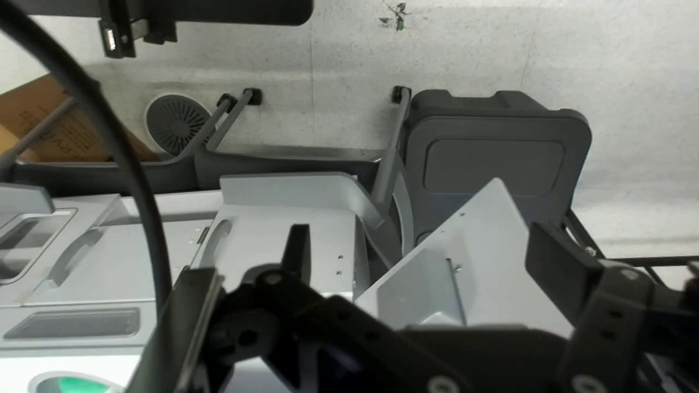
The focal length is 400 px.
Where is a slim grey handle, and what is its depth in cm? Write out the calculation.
Position in the image: (88, 239)
Edge pixels: (48, 284), (95, 229)
Span in the image = sqrt((95 - 48)^2 + (284 - 229)^2) = 72 px
Real span: about 11.5 cm
Depth = focal length * real span / span in the image = 400 * 11.5 / 72 = 63.9 cm
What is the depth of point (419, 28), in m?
1.117
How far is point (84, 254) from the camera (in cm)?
66.6
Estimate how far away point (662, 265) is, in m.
1.509
